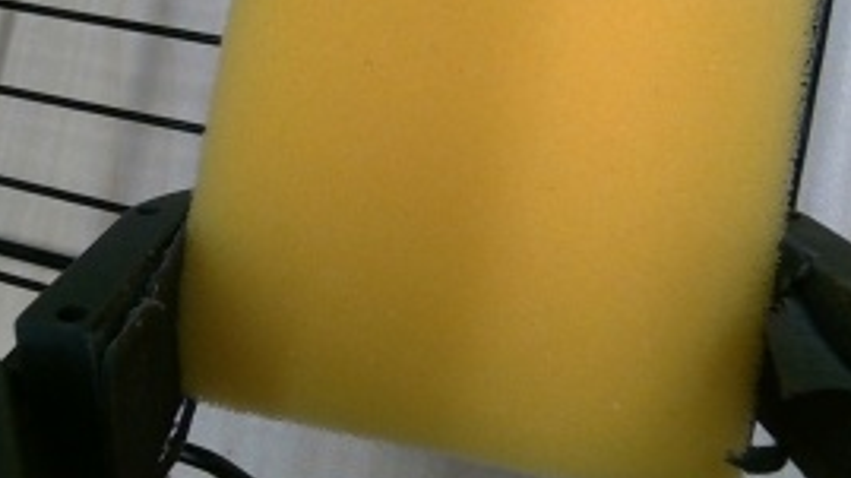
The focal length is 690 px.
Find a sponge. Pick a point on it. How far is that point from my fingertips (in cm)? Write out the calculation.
Where the fingertips would meet: at (454, 245), depth ~ 11.4 cm
Sponge: at (491, 194), depth ~ 7.7 cm
Ahead = object depth - fingertip depth = 7.7 - 11.4 = -3.7 cm
Right of the fingertips ~ 0.1 cm
Down from the fingertips ~ -0.8 cm
Total distance = sqrt(ahead**2 + right**2 + down**2) = sqrt((-3.7)**2 + 0.1**2 + (-0.8)**2) = 3.8 cm
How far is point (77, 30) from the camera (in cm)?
18.0
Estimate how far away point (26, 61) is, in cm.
18.2
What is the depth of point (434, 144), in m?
0.078
